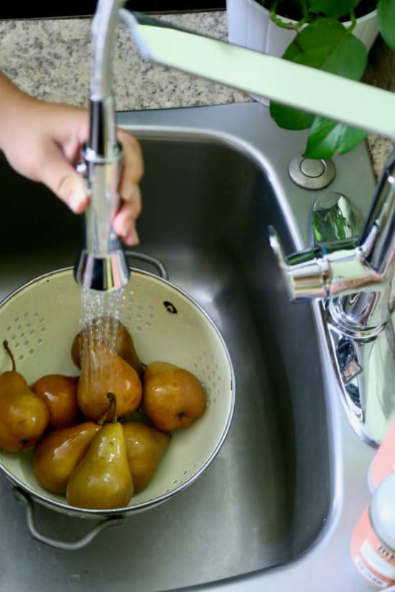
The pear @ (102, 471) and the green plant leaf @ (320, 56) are 0.44 m apart.
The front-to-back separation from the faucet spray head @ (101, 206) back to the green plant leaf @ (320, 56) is 0.23 m.
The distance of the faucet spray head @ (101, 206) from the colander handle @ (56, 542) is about 0.39 m.
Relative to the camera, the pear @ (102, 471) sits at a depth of 0.97 m.
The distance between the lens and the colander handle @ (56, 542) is 0.96 m.
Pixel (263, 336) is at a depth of 1.16 m.
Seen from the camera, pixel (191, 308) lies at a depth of 1.07 m.
